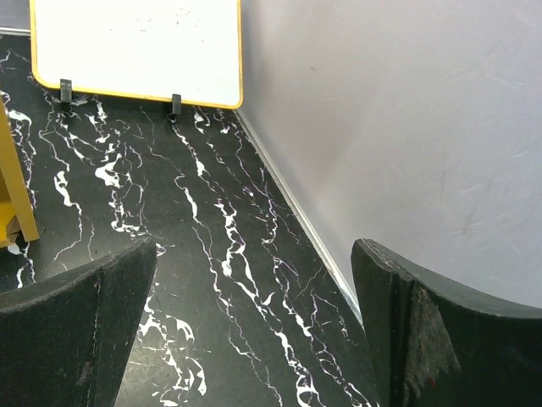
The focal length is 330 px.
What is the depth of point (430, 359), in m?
0.080
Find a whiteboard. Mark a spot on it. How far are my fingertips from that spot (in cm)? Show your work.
Where the fingertips would meet: pixel (253, 244), depth ~ 14.9 cm
Whiteboard: pixel (136, 47), depth ~ 48.8 cm
Ahead = object depth - fingertip depth = 48.8 - 14.9 = 33.9 cm
Right of the fingertips ~ -19.1 cm
Down from the fingertips ~ -25.2 cm
Total distance = sqrt(ahead**2 + right**2 + down**2) = sqrt(33.9**2 + (-19.1)**2 + (-25.2)**2) = 46.4 cm
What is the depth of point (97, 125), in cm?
46.2
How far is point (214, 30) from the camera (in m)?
0.547
